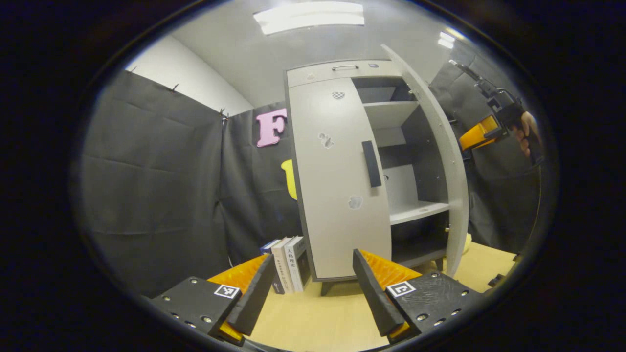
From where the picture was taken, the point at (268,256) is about five inches away.
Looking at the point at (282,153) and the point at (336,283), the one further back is the point at (282,153).
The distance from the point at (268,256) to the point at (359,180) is fifteen inches.
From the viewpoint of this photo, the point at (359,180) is eighteen inches away.
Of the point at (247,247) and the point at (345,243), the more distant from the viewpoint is the point at (247,247).
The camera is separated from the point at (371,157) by seventeen inches.
